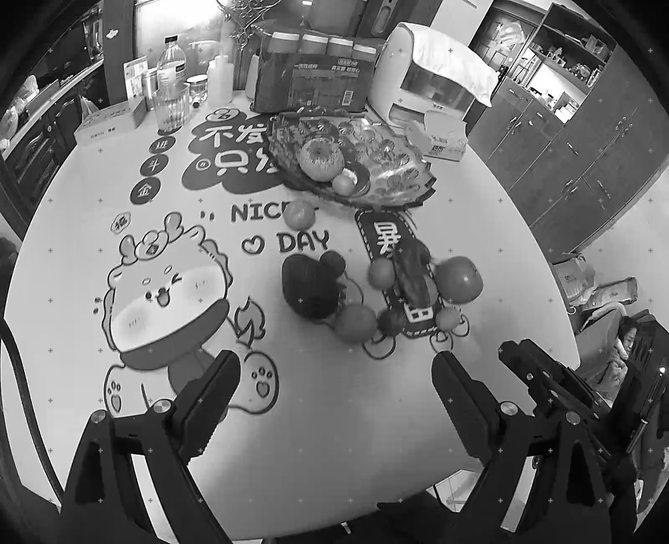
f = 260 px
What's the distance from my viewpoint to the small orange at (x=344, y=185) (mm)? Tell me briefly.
Close to 361 mm.
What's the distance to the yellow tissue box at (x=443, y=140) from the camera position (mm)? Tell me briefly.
Roughly 504 mm.
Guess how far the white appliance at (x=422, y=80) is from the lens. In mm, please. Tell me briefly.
441 mm from the camera.
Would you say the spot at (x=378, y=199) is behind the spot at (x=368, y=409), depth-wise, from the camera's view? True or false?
True
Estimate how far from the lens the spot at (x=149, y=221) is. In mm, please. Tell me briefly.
I'd say 287 mm.
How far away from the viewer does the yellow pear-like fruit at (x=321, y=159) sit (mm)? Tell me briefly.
That's 341 mm.
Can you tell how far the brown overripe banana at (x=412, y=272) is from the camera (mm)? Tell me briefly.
Looks like 274 mm.
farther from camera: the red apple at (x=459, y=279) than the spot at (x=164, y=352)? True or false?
True
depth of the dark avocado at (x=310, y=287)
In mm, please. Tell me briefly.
Somewhere near 247 mm.
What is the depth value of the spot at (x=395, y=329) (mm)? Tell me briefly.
Depth: 282 mm.
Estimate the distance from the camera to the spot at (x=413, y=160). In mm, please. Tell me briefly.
Estimated at 403 mm.
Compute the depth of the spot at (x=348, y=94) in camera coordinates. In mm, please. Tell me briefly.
Estimated at 494 mm.
